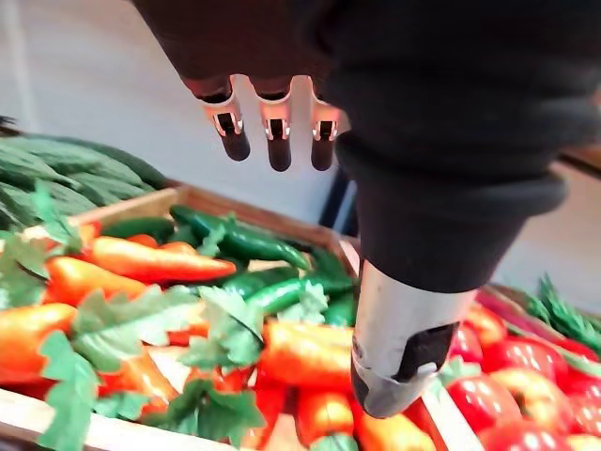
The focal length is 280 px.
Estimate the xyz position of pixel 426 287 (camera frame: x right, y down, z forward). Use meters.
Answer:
(0.027, 0.012, 0.065)

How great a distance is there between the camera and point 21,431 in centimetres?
12.2

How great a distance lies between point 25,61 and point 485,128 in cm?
96.8

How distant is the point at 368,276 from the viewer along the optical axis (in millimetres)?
76

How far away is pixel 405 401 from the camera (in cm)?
8.7

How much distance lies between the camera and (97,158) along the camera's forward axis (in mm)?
450

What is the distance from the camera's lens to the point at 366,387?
3.43 inches

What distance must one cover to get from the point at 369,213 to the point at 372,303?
26mm

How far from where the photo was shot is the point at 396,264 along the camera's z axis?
66 mm

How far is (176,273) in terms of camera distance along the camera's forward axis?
0.27m

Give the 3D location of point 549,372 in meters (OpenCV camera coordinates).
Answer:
(0.245, 0.142, 0.284)

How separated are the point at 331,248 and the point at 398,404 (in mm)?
426

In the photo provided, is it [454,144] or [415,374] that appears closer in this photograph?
[454,144]

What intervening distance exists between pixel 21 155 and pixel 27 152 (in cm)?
1.0

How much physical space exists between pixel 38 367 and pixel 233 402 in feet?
0.32

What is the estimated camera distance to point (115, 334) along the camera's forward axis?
0.17m

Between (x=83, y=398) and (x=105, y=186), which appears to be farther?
(x=105, y=186)

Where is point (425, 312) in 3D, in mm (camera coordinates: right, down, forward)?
(29, 19, 69)

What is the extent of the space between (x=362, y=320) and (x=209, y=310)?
0.433ft

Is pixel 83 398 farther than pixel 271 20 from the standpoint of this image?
Yes

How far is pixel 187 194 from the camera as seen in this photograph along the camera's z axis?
517 mm

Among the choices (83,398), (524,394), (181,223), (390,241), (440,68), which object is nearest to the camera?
(440,68)

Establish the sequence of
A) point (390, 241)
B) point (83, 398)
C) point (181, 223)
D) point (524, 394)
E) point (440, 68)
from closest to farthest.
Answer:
1. point (440, 68)
2. point (390, 241)
3. point (83, 398)
4. point (524, 394)
5. point (181, 223)
